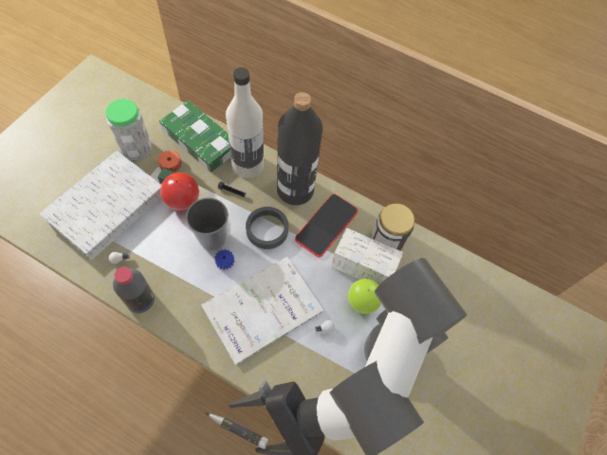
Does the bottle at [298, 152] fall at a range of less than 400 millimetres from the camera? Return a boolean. False
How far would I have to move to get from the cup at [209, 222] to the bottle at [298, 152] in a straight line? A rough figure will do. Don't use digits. Two hundred seventy-three millimetres.
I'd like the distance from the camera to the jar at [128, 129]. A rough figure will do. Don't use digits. One thousand ninety-eight millimetres.
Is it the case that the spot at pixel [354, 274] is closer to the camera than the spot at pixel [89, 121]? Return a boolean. True
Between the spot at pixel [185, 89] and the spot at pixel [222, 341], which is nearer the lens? The spot at pixel [222, 341].
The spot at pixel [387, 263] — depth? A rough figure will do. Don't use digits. One thousand thirty-three millimetres.
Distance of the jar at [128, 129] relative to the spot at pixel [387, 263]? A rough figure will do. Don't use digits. Six hundred twenty-five millimetres.
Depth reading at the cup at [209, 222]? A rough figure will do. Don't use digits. One thousand one hundred sixteen millimetres.
